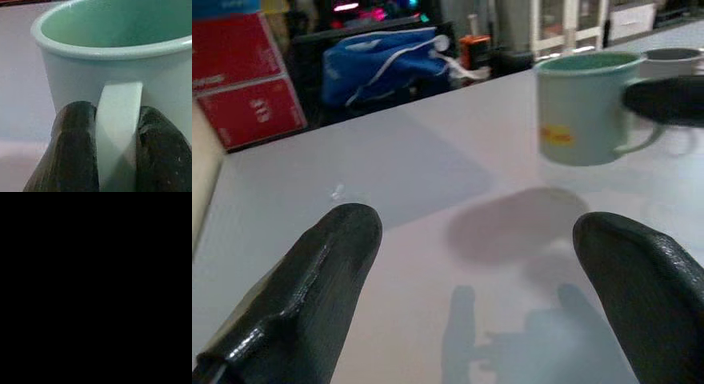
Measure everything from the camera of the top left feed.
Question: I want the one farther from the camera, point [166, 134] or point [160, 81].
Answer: Point [160, 81]

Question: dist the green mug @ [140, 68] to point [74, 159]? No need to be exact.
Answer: Approx. 4 centimeters

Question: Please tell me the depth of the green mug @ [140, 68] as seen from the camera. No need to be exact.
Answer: Approx. 9 centimeters

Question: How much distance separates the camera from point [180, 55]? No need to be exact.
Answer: Approx. 9 centimeters

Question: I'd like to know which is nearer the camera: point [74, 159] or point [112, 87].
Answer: Point [74, 159]

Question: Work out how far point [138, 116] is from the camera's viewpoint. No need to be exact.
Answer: Approx. 8 centimeters

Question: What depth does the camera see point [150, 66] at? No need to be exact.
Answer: Approx. 9 centimeters

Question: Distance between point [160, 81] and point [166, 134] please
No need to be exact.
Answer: Approx. 3 centimeters

